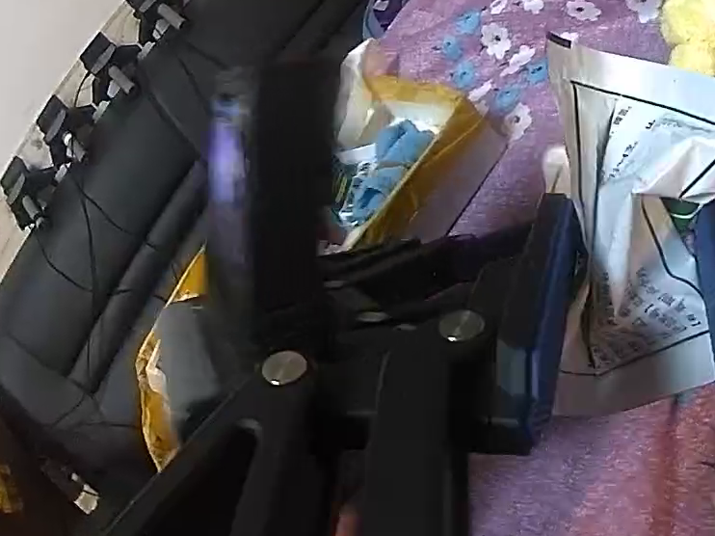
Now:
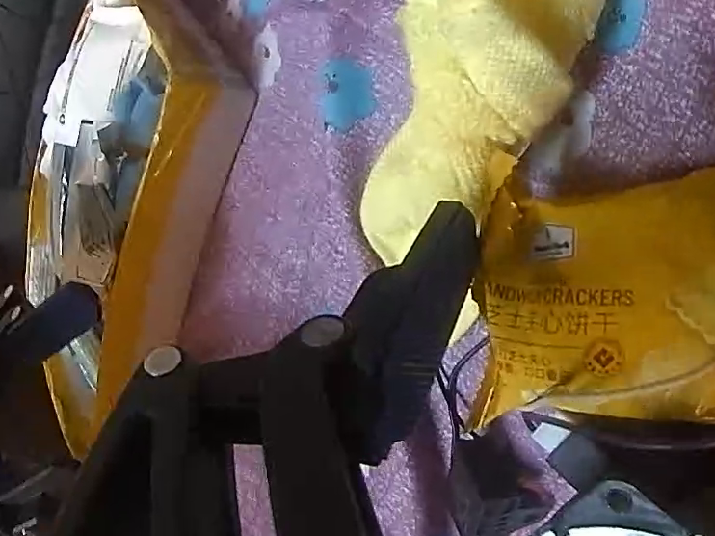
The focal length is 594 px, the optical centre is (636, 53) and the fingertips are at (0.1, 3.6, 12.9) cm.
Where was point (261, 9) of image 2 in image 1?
[508, 103]
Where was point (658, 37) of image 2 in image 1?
out of view
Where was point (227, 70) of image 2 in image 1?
[489, 123]
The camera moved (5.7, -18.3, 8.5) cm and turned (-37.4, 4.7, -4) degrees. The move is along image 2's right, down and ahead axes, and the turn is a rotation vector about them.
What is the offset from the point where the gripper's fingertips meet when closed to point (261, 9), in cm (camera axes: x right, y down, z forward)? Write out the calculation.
In image 1: (508, 103)
Lens distortion: large, but it has little effect on this depth
Corrected for the turn = (508, 103) rotated by (37.4, -4.7, 4) degrees = (436, -345)
Disparity in y = -345 − 9 = -354 px
Pixels from centre = -345 − 53 = -398 px
Depth = (focal length × move down − pixels from centre × move ahead) / disparity = (594 × (-18.3) − (-398) × 8.5) / (-354) = (-10870.2 − (-3383)) / (-354) = -7487.2 / (-354) = 21.2 cm
Right of the camera ≈ -15.7 cm
Down from the camera ≈ -1.9 cm
From the fingertips = (right, down, depth) − fingertips = (-15.7, -1.9, 21.2) − (0.1, 3.6, 12.9) = (-15.8, -5.5, 8.3) cm
Between the fingers? no
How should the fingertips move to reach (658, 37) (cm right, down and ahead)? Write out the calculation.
In image 1: out of view, so can't triangulate
Depth by eye ≈ 14.7 cm
Right of the camera = (x − centre x) × depth / focal length = (658 − 636) × 14.7 / 594 = 0.5 cm
Down from the camera = (y − centre y) × depth / focal length = (37 − 53) × 14.7 / 594 = -0.4 cm
From the fingertips = (right, down, depth) − fingertips = (0.5, -0.4, 14.7) − (0.1, 3.6, 12.9) = (0.4, -4.0, 1.8) cm
Between the fingers? no
